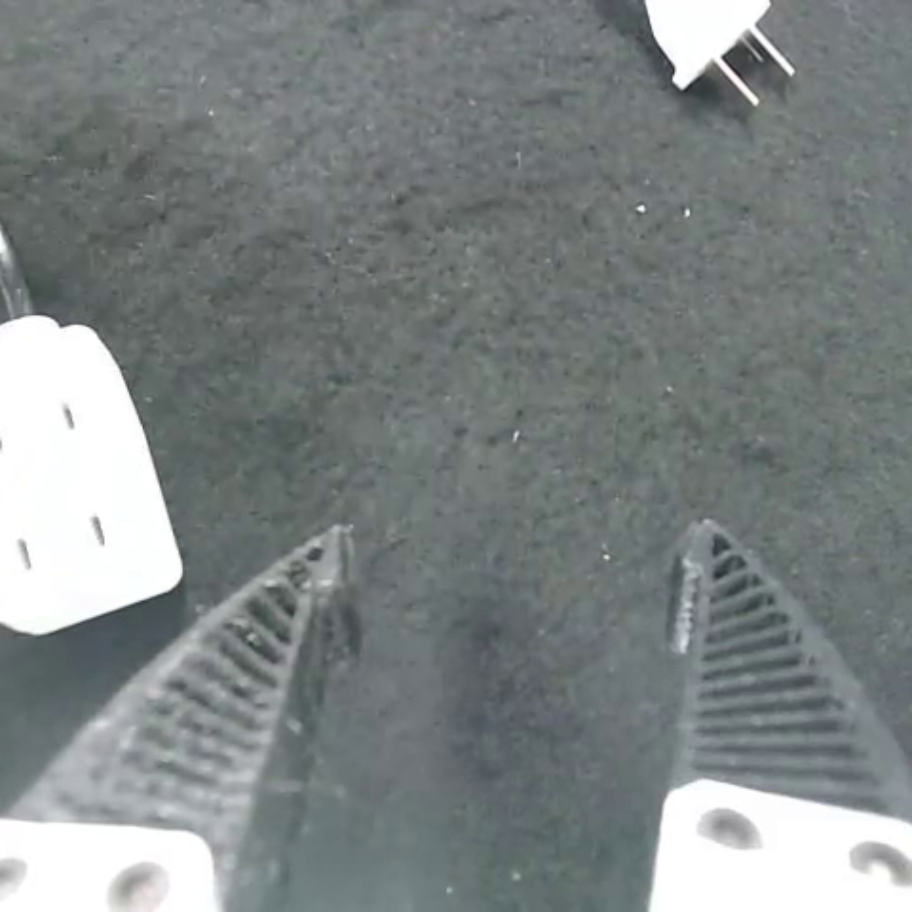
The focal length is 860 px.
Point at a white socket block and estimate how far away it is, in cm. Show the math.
Position in the image: (59, 475)
Opposite edges: (4, 324), (90, 618)
Span in pixels = √((90 − 4)² + (618 − 324)²) = 306 px
Real span ≈ 5.3 cm
Distance = focal length × real span ÷ span in pixels = 860 × 5.3 ÷ 306 = 14.9 cm
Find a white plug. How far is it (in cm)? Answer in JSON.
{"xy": [707, 38], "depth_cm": 19.1}
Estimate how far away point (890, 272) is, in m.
0.187
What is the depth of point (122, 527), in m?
0.141
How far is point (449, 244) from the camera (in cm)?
18.3
